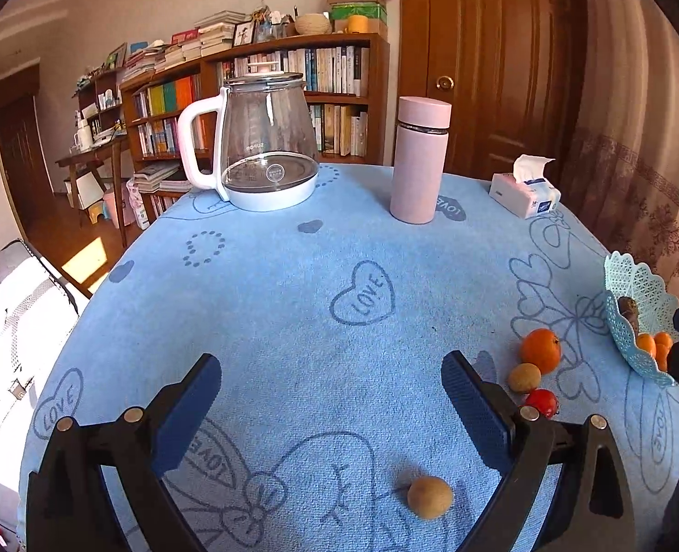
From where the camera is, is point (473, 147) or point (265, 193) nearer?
point (265, 193)

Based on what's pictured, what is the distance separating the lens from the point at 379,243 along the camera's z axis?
1.053ft

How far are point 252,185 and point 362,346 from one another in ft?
0.847

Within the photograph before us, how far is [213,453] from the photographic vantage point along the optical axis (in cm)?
14.2

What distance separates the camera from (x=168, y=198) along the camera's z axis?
1.537m

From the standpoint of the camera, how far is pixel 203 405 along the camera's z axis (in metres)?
0.087

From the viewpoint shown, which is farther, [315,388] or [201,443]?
[315,388]

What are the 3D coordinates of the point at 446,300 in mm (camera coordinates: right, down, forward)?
(103, 24, 257)

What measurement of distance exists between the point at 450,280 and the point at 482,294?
0.121 ft

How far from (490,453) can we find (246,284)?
242 millimetres

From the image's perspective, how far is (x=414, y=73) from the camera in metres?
0.941

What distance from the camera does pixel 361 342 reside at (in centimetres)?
22.0

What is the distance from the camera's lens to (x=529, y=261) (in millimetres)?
307

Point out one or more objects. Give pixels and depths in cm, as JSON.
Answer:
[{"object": "blue tablecloth", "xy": [288, 270], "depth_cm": 27.9}, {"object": "small brown fruit", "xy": [430, 498], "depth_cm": 11.4}]

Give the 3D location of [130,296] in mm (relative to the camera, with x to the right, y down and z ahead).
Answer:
(-213, 21, 230)

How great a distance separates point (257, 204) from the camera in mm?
364

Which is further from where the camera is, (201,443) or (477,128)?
(477,128)

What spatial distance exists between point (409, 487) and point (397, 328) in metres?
0.131
